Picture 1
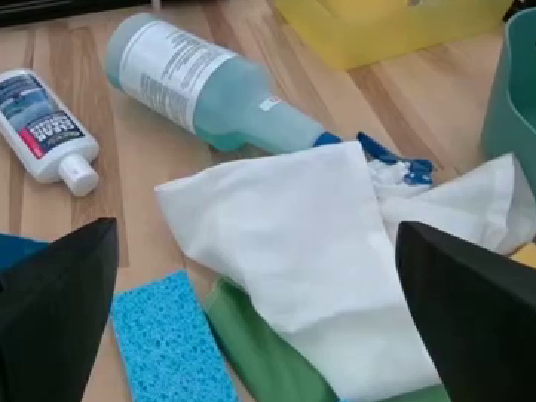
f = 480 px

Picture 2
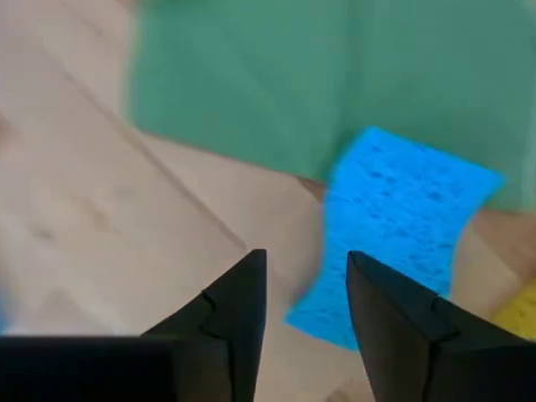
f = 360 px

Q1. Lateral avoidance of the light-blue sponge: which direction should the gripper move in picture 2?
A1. Left.

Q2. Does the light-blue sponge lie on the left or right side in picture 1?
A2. Left.

